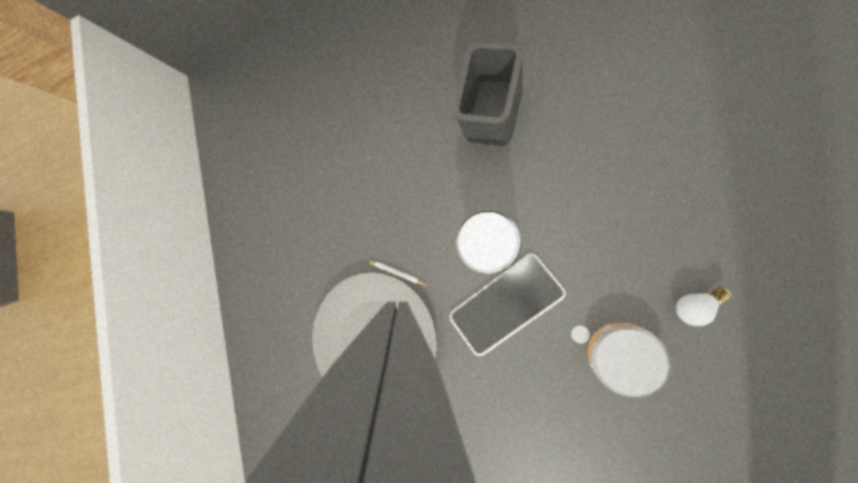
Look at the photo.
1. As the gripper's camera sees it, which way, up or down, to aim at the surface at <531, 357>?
The answer is down.
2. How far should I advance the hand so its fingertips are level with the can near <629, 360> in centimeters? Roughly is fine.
20 centimetres or so.
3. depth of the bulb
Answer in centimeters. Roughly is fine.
37 centimetres, roughly.
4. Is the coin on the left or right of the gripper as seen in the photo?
Right, judging by the image.
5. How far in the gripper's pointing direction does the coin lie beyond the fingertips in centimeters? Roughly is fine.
Around 25 centimetres to go.
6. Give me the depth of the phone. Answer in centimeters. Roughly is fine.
The camera is 46 centimetres from the phone.
